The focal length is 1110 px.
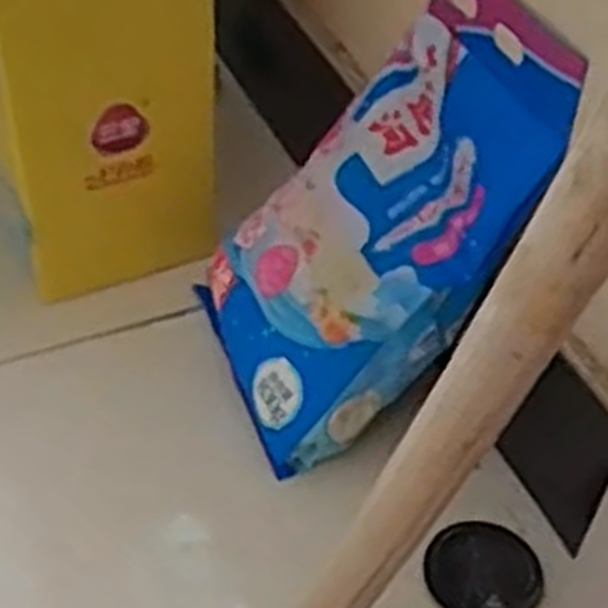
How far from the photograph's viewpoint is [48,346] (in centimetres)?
81.5

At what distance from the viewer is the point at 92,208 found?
79.6cm

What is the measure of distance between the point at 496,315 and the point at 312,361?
12.93 inches

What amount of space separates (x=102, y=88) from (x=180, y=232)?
0.489 feet

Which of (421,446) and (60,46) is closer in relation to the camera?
(421,446)

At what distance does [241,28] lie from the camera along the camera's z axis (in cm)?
107.5

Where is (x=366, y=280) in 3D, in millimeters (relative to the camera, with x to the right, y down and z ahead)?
(38, -14, 692)

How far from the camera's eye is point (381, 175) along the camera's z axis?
2.386 feet

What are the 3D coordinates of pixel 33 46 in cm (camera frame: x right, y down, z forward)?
(-16.3, -15.3, 68.8)

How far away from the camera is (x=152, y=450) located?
2.459 ft

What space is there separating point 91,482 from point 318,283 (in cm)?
20.2

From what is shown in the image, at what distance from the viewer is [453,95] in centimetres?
68.6

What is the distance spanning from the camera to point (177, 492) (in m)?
0.73

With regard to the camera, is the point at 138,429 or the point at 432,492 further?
the point at 138,429

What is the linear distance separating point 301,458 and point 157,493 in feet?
0.32

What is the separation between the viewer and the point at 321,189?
74.0 centimetres

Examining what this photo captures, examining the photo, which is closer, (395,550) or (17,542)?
(395,550)

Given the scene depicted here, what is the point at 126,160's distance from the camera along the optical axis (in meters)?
0.78

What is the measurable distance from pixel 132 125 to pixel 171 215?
0.299 feet

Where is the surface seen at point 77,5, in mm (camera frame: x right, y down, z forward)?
(-134, -175, 677)

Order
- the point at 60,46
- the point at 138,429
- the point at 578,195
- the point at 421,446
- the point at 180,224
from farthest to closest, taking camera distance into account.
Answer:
the point at 180,224 > the point at 138,429 > the point at 60,46 > the point at 421,446 > the point at 578,195

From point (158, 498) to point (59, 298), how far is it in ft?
0.65

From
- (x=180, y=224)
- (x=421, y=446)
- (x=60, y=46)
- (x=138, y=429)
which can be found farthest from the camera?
(x=180, y=224)
